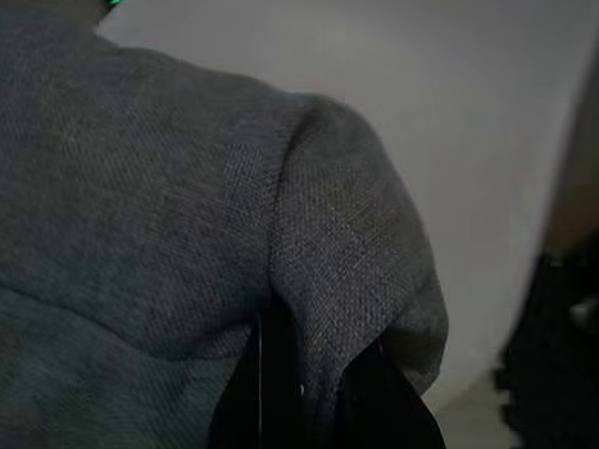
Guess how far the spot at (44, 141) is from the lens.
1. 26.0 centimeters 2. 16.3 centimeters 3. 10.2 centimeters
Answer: 3. 10.2 centimeters
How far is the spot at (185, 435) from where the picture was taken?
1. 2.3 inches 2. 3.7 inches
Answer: 2. 3.7 inches
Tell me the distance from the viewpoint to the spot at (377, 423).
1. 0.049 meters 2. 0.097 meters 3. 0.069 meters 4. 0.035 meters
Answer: 3. 0.069 meters
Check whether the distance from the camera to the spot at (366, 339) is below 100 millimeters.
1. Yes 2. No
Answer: 1. Yes
